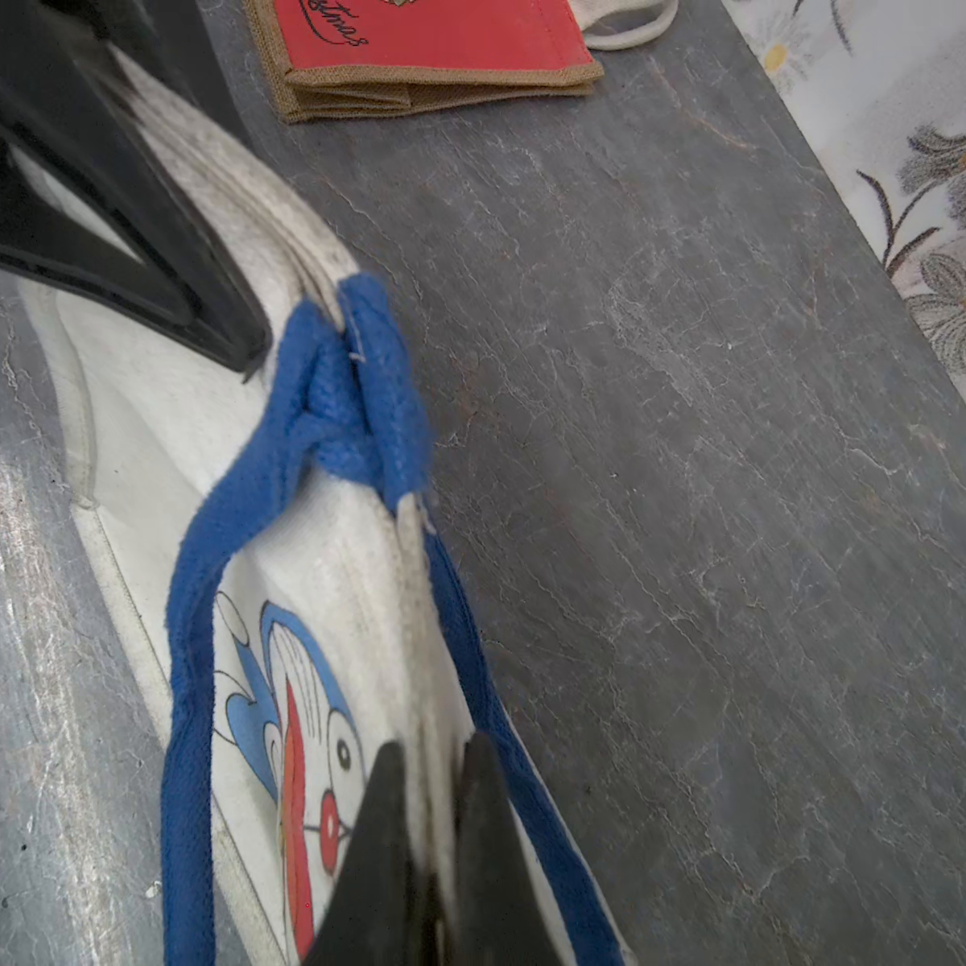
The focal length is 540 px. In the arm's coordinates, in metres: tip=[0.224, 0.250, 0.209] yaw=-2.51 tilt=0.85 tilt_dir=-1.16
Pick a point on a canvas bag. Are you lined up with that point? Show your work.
Canvas bag: at (277, 511)
Going straight down, the gripper lands at: (429, 780)
Offset right in the picture ~ -0.030 m
Offset up in the picture ~ 0.043 m
Picture right, in the arm's axes = (cos(yaw), sin(yaw)) = (cos(-2.51), sin(-2.51)) = (-0.807, -0.590)
Picture up, in the arm's axes = (-sin(yaw), cos(yaw)) = (0.590, -0.807)
Move = offset right * picture right + offset up * picture up = -0.030 * (-0.807, -0.590) + 0.043 * (0.590, -0.807) = (0.050, -0.017) m
Goal = tip + move = (0.224, 0.250) + (0.050, -0.017) = (0.274, 0.233) m
Length of the move = sqrt(0.050**2 + (-0.017)**2) = 0.053 m
Lined up (within 0.02 m)? 0.053 >= 0.02, so no
